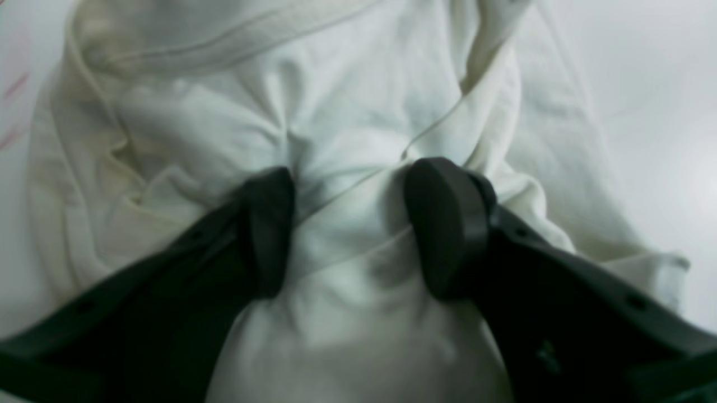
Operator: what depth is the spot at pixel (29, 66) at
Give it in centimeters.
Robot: Looks like 15.9 centimeters.
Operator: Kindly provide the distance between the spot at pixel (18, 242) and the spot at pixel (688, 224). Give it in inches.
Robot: About 11.1 inches apart.
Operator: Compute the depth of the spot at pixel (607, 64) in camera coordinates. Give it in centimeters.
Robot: 11.3 centimeters, roughly.
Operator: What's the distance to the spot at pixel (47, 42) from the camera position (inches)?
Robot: I'd say 6.2 inches.
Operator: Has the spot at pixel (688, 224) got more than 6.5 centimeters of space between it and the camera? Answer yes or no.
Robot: yes
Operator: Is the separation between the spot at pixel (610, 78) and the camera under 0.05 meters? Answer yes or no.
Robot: no
